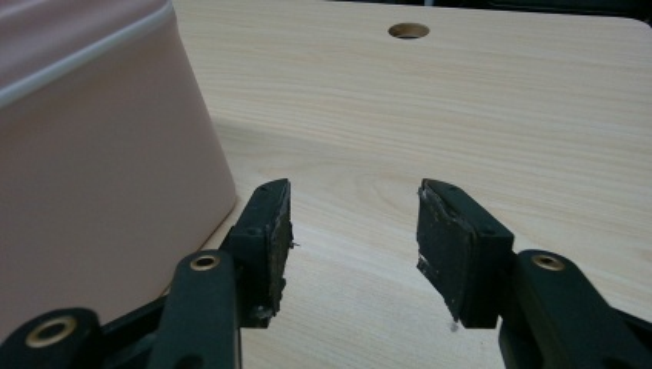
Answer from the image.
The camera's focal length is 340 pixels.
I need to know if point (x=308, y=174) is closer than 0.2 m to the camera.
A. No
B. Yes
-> A. No
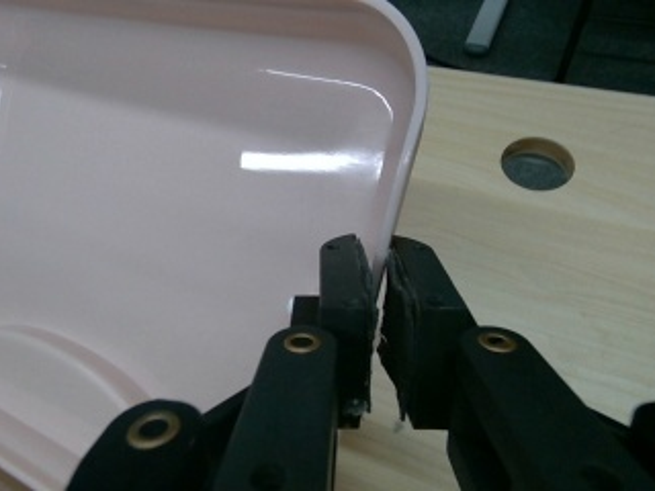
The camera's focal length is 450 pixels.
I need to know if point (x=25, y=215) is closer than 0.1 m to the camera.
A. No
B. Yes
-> A. No
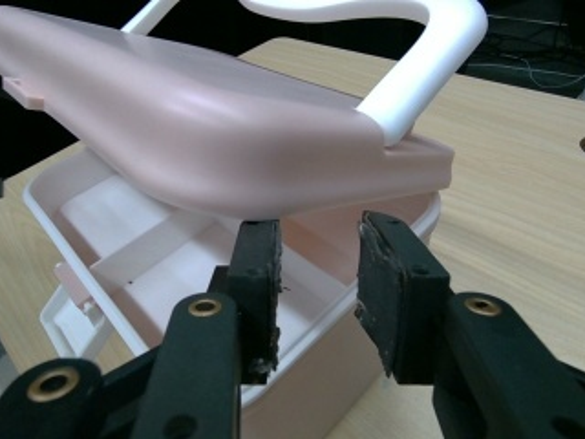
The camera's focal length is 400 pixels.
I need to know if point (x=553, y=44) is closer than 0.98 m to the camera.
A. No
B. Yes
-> A. No
